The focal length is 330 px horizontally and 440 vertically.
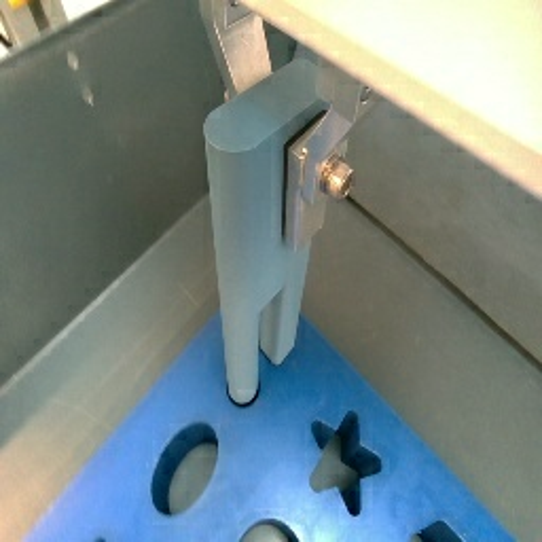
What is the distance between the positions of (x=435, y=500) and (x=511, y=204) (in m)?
0.20

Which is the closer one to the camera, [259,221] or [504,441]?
[259,221]

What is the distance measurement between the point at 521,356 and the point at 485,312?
0.04 meters

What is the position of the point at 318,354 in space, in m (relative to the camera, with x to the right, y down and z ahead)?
(0.038, 0.044, 0.231)

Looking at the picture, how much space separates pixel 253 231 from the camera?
0.13 m

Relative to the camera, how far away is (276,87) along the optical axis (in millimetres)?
119

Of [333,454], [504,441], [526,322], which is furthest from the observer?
[526,322]

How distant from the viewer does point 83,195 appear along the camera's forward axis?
26.1 centimetres

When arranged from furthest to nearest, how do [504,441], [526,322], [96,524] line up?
[526,322]
[504,441]
[96,524]

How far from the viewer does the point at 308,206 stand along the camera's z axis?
0.430 feet

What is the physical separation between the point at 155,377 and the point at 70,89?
0.569ft

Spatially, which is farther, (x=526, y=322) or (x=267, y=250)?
(x=526, y=322)

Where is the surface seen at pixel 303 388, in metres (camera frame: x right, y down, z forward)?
(0.026, 0.059, 0.221)

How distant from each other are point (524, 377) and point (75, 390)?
14.80 inches

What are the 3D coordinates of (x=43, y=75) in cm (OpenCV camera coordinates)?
(-14.7, -9.8, 21.7)

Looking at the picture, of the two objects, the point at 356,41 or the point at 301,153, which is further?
the point at 301,153

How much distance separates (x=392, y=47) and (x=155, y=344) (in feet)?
0.85

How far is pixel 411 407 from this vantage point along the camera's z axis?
268 millimetres

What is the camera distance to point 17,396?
0.852 ft

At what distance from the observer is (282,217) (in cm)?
13.7

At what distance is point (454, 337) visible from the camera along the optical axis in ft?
0.97

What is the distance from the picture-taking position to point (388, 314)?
303 millimetres

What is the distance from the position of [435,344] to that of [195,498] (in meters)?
0.22
